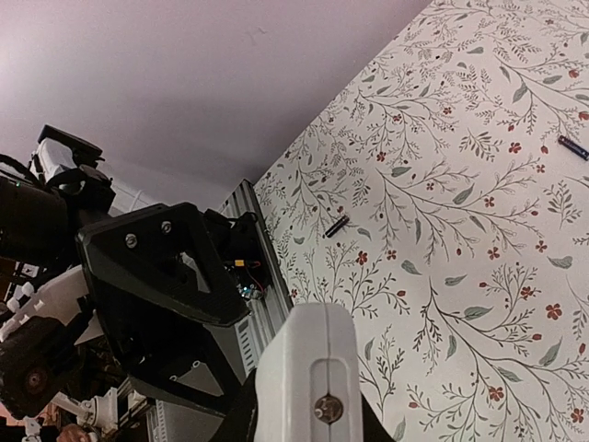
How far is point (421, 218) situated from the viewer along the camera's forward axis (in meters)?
0.377

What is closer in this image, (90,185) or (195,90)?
(90,185)

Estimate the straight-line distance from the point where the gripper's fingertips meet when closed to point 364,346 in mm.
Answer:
297

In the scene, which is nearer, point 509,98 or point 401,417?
point 401,417

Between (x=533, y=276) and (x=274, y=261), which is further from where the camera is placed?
(x=274, y=261)

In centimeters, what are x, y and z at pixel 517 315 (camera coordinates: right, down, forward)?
(21.9, 9.4, 24.7)

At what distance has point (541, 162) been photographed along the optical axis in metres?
0.280

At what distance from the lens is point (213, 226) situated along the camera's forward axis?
513 millimetres

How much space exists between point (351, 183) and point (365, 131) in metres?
0.104

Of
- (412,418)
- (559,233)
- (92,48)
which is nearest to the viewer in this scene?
(559,233)

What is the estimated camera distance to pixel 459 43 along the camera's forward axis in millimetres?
434

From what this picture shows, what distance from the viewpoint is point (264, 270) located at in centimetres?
55.1

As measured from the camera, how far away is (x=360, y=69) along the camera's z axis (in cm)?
65.4

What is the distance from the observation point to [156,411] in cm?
63.7

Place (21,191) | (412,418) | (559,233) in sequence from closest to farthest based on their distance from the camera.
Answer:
(21,191) < (559,233) < (412,418)

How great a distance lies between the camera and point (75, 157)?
15.67 inches

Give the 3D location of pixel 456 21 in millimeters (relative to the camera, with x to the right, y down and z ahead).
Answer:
(302, -374, 459)

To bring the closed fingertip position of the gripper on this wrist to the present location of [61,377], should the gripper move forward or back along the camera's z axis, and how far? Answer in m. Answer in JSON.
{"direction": "forward", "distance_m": 0.031}

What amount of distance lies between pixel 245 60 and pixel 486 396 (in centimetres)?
67.0

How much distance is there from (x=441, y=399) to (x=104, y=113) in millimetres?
742

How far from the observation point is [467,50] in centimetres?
41.7

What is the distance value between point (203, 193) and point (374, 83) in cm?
47.0

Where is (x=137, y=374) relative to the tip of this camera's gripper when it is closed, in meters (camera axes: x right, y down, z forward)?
(-0.099, 0.042, 0.068)

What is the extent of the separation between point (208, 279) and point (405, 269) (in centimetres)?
29.1

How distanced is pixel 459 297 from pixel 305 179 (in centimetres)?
36.6

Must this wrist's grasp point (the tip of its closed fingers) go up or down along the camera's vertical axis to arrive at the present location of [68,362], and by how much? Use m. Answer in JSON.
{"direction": "down", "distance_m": 0.028}

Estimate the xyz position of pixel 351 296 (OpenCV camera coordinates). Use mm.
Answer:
(74, 101, 407)
